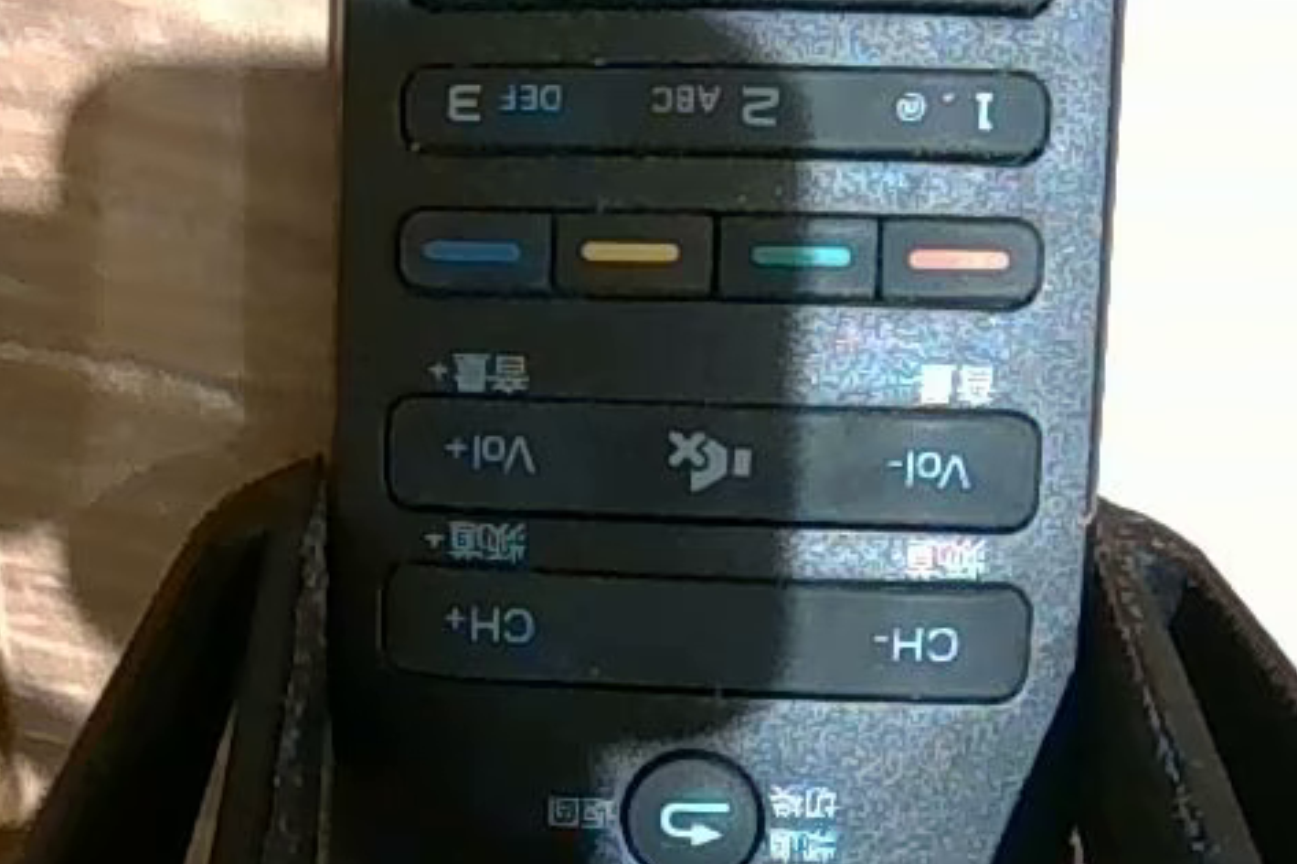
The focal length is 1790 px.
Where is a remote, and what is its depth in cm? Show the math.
Position in the image: (728, 42)
Edge pixels: (329, 543), (1083, 569)
Apparent size = √((1083 - 329)² + (569 - 543)²) = 754 px
Actual size ≈ 4.0 cm
Depth = focal length · actual size / apparent size = 1790 · 4.0 / 754 = 9.5 cm
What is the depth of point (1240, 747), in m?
0.089
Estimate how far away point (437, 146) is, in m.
0.096
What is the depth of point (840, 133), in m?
0.094
